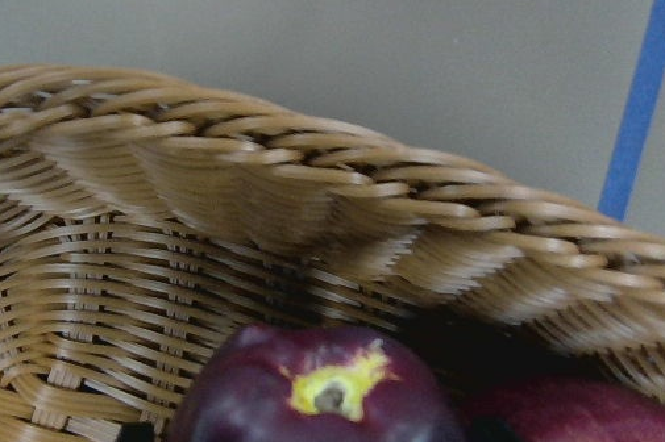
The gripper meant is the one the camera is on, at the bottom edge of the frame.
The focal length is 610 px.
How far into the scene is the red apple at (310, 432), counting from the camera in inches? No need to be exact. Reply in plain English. Roughly 5 inches from the viewpoint.
